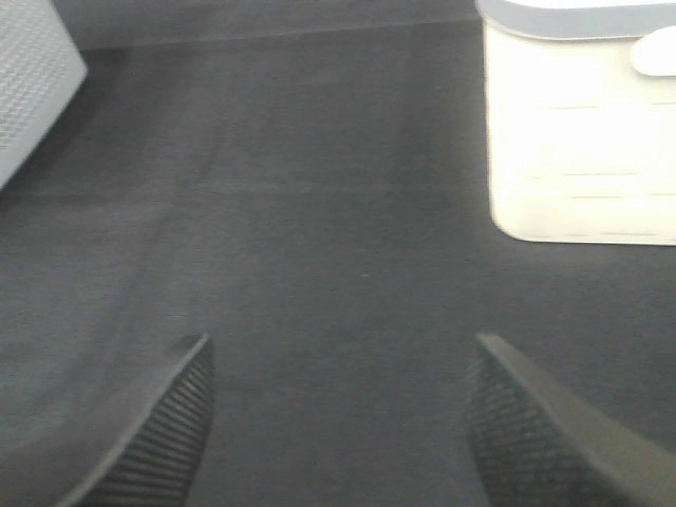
Is the box at (576, 138) more than 800 mm from where the picture was taken?
No

What's the length of the vector from the spot at (520, 59) to the basket at (32, 86), in mm?
Around 538 mm, point to point.

